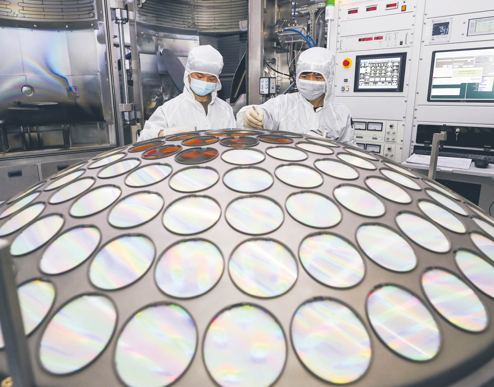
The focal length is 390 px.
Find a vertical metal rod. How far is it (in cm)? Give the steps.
Location: (123, 62)
Edges: (119, 20), (126, 102)
Apparent size = √((126 − 119)² + (102 − 20)²) = 82 px
True size ≈ 49.4 cm
Distance from the camera = focal length × true size / apparent size = 390 × 49.4 / 82 = 235.0 cm
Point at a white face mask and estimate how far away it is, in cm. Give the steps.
Location: (311, 88)
Edges: (297, 87), (325, 89)
Apparent size = √((325 − 297)² + (89 − 87)²) = 28 px
True size ≈ 13.9 cm
Distance from the camera = focal length × true size / apparent size = 390 × 13.9 / 28 = 193.6 cm
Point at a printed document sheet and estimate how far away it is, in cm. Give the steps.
Location: (441, 161)
Edges: (406, 159), (470, 163)
Apparent size = √((470 − 406)² + (163 − 159)²) = 64 px
True size ≈ 35.2 cm
Distance from the camera = focal length × true size / apparent size = 390 × 35.2 / 64 = 214.5 cm
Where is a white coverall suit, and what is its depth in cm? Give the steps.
Location: (303, 110)
Edges: (236, 123), (343, 104)
Apparent size = √((343 − 236)² + (123 − 104)²) = 109 px
True size ≈ 57.1 cm
Distance from the camera = focal length × true size / apparent size = 390 × 57.1 / 109 = 204.3 cm
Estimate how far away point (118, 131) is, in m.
2.52
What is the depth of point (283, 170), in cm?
85.4
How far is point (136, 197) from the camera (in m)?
0.82
